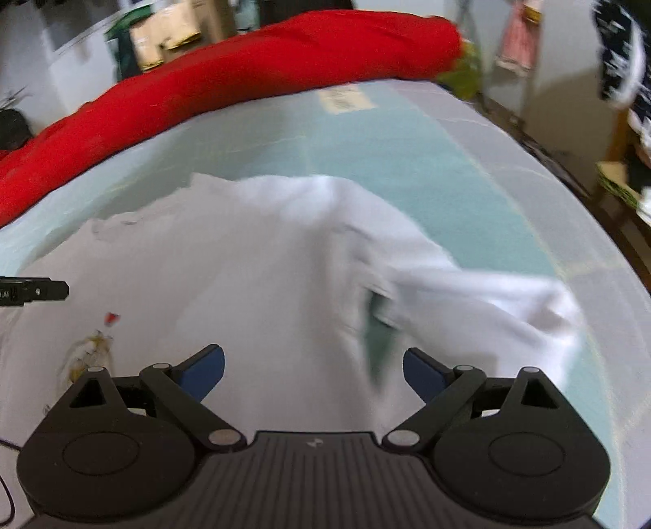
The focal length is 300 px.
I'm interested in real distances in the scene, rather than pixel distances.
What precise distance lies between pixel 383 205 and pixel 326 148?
178 millimetres

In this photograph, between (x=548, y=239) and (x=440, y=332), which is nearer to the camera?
(x=440, y=332)

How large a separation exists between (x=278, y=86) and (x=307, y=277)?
0.437 m

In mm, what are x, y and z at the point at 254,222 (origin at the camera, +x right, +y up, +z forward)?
(-55, 51, 262)

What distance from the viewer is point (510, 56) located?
1042 millimetres

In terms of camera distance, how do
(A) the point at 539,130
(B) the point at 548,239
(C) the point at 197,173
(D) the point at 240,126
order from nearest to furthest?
(B) the point at 548,239
(C) the point at 197,173
(D) the point at 240,126
(A) the point at 539,130

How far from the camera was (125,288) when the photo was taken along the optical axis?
0.770ft

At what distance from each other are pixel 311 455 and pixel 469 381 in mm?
54

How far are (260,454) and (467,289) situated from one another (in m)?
0.149

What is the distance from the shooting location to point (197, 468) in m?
0.046

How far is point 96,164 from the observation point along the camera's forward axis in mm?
478

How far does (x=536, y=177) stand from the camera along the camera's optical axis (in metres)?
0.281

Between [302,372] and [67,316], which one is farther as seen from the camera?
[67,316]

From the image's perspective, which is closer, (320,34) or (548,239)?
(548,239)

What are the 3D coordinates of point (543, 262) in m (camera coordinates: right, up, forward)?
(0.190, 0.015, 0.203)

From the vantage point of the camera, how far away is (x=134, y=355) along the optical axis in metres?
0.193

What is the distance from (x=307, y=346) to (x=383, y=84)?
52.1 centimetres

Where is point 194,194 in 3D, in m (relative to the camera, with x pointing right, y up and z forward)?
(-0.131, 0.092, 0.298)

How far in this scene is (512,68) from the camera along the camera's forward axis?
1.083 metres

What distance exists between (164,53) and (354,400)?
5.634 ft

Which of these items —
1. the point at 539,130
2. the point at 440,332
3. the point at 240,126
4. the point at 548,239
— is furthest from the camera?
the point at 539,130

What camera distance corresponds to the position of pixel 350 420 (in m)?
0.154

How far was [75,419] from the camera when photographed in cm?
4.9
